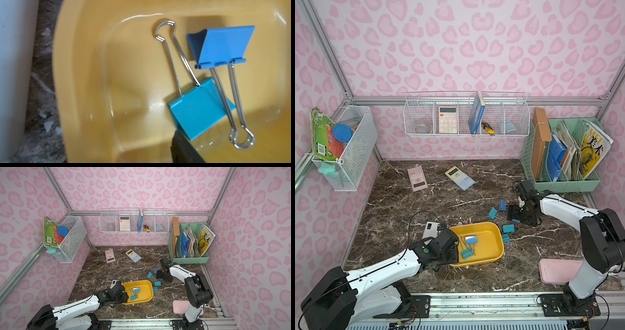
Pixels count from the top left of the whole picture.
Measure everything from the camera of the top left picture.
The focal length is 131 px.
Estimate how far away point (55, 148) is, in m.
0.104
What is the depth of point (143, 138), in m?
0.120
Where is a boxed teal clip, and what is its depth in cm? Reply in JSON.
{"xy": [198, 108], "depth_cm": 12.0}
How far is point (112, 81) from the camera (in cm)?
10.9
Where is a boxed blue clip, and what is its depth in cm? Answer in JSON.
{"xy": [222, 44], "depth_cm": 11.1}
